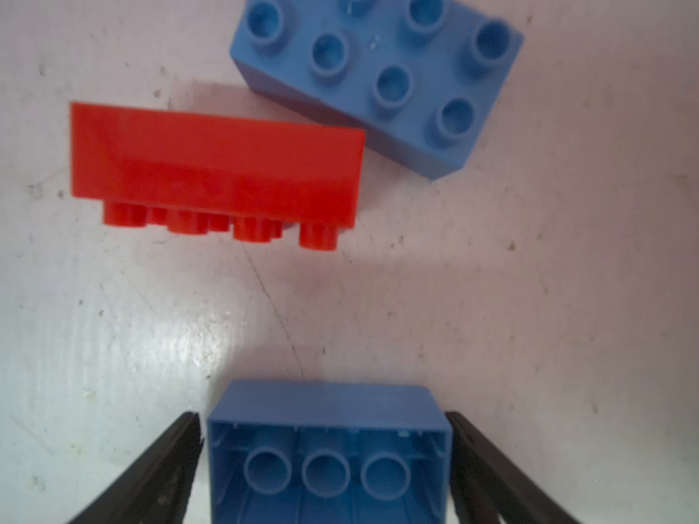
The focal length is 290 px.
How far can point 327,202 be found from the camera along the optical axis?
0.06m

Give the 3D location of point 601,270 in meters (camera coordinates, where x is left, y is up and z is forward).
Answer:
(-0.077, -0.003, 0.101)

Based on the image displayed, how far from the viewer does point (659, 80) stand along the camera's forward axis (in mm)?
95

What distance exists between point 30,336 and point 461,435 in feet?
0.48

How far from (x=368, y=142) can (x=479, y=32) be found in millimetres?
34

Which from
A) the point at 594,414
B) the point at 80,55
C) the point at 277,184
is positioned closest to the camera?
the point at 277,184

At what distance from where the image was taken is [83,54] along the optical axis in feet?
0.27

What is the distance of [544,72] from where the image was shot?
3.65 inches

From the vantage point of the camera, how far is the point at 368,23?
0.07 metres

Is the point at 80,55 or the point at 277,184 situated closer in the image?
the point at 277,184

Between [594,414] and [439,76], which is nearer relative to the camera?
[439,76]

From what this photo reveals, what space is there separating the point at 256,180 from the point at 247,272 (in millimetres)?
40

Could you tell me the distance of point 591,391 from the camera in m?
0.10

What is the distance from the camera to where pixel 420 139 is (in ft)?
0.25

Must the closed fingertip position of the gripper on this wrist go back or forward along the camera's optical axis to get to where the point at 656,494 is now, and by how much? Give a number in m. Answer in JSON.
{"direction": "forward", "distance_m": 0.017}

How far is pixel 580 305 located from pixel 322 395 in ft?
0.28

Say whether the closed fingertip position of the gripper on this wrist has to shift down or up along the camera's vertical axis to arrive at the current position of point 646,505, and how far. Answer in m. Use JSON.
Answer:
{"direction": "down", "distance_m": 0.026}

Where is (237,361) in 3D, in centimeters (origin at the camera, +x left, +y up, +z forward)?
(3.9, -3.2, 9.7)

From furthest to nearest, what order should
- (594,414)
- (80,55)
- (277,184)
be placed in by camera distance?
(594,414) > (80,55) > (277,184)

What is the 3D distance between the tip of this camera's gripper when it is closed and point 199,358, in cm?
4.4

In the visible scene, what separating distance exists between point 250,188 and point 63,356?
9.8 centimetres

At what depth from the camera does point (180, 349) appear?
9.6cm

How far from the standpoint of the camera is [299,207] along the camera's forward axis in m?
0.06

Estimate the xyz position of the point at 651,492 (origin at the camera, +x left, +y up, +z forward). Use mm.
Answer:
(-100, -72, 111)

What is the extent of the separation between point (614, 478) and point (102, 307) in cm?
18.2

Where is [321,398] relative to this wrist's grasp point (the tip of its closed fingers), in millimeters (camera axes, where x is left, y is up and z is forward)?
(-3, 11, -5)
